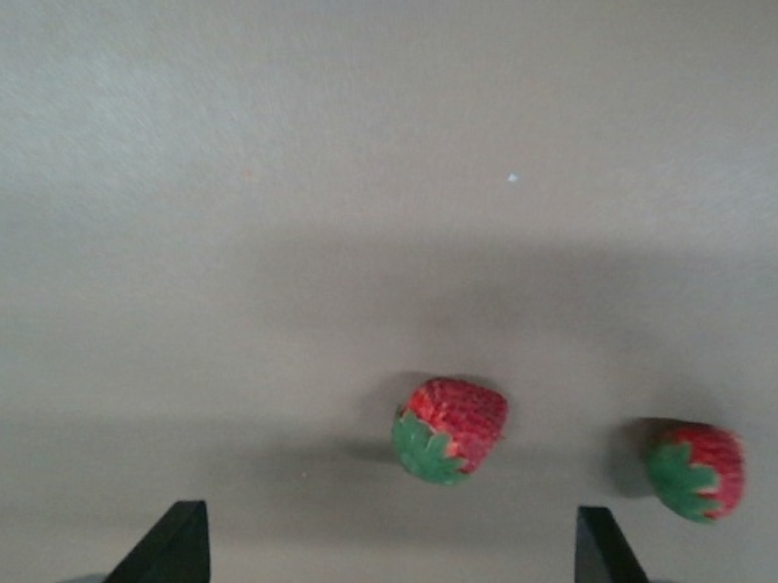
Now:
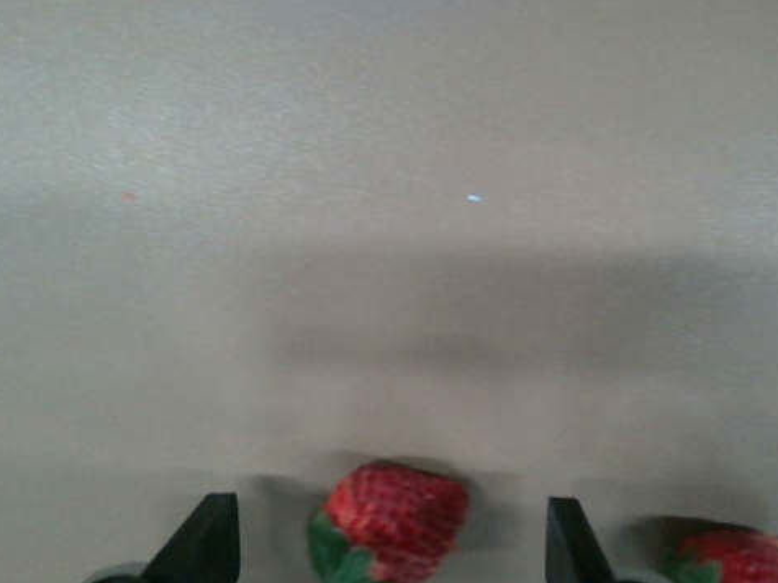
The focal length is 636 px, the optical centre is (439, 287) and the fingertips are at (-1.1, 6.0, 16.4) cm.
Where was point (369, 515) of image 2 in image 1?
[444, 411]
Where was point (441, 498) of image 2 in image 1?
[491, 402]
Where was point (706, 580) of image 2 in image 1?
[681, 454]
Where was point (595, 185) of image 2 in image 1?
[602, 169]
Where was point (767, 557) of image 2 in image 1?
[721, 438]
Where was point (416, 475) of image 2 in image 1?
[472, 385]
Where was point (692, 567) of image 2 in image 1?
[670, 448]
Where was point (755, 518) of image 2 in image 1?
[712, 418]
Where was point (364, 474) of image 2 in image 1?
[435, 384]
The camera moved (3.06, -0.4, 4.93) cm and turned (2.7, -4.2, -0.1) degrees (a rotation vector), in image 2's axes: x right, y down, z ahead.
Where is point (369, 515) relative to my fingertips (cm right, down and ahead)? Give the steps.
Same point in image 1: (444, 411)
Lens distortion: small
Corrected for the turn = (444, 411) rotated by (-2.7, 4.2, 0.1) degrees = (491, 443)
Disparity in x = 491 - 369 = 122 px
Pixels from centre = 491 - 439 = 52 px
Depth = (focal length × move right - pixels from centre × move ahead) / disparity = (636 × 3.06 - 52 × 4.93) / 122 = (1946.16 - 256.36) / 122 = 1689.8 / 122 = 13.9 cm
Right of the camera = (x - centre x) × depth / focal length = (369 - 439) × 13.9 / 636 = -1.5 cm
Down from the camera = (y - centre y) × depth / focal length = (515 - 287) × 13.9 / 636 = 5.0 cm
Offset = (right, down, depth) - fingertips = (-1.5, 5.0, 13.9) - (-1.1, 6.0, 16.4) = (-0.4, -1.0, -2.5) cm
Is that point where the fingertips would close? maybe
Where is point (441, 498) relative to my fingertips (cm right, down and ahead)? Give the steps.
Same point in image 1: (491, 402)
Lens distortion: small
Corrected for the turn = (491, 402) rotated by (-2.7, 4.2, 0.1) degrees = (539, 435)
Disparity in x = 539 - 441 = 98 px
Pixels from centre = 539 - 439 = 100 px
Depth = (focal length × move right - pixels from centre × move ahead) / disparity = (636 × 3.06 - 100 × 4.93) / 98 = (1946.16 - 493) / 98 = 1453.16 / 98 = 14.8 cm
Right of the camera = (x - centre x) × depth / focal length = (441 - 439) × 14.8 / 636 = 0.0 cm
Down from the camera = (y - centre y) × depth / focal length = (498 - 287) × 14.8 / 636 = 4.9 cm
Offset = (right, down, depth) - fingertips = (0.0, 4.9, 14.8) - (-1.1, 6.0, 16.4) = (1.1, -1.1, -1.6) cm
Is that point where the fingertips would close? maybe
